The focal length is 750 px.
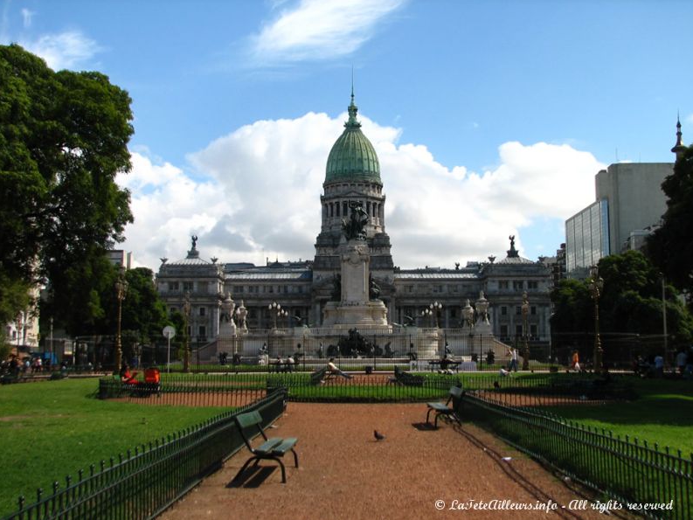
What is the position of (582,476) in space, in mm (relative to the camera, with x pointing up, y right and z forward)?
(-3728, 4058, 12912)

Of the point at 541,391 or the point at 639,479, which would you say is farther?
the point at 541,391

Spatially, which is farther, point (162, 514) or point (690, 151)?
point (690, 151)

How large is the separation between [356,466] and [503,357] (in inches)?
2168

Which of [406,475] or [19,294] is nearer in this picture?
[406,475]

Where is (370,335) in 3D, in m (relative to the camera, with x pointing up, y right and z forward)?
(-6.38, 2.08, 63.74)

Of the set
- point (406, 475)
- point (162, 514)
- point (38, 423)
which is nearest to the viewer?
point (162, 514)

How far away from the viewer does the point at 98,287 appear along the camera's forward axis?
42.4 metres

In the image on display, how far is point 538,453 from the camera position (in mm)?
15311

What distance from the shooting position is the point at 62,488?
38.4 feet

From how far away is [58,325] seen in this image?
1877 inches

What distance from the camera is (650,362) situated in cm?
4437

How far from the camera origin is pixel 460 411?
23616 mm

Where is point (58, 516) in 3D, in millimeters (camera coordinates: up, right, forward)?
(-2693, -3013, 7879)

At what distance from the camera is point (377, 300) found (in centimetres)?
7006

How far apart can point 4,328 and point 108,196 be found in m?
48.0

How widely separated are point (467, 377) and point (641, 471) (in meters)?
27.3

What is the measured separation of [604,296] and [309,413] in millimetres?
59187

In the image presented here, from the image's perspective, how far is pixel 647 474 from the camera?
10.8 m

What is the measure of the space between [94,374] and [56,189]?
725 inches

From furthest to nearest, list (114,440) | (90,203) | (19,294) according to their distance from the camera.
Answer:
(19,294) → (90,203) → (114,440)

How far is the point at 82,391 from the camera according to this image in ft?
104

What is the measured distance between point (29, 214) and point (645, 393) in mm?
27738
